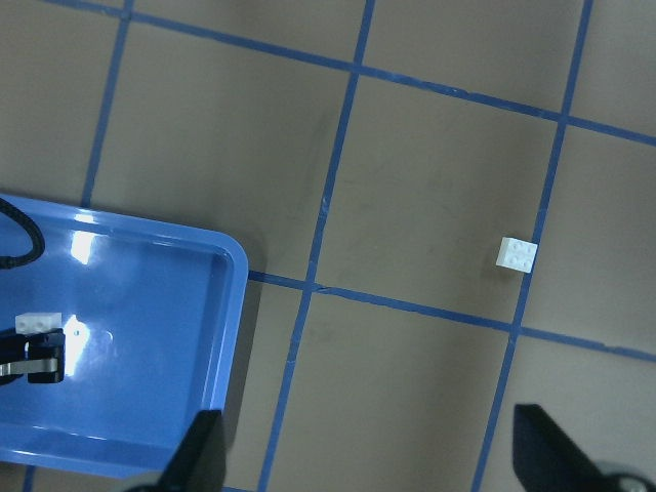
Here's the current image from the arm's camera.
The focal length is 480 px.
Input: Say whether the arm needs to shift left or right to align with the white block at column 516, row 253.
Output: right
Input: Would the white block at column 516, row 253 remain out ahead of the end effector after it moves 20 cm forward? (yes/no)
Output: yes
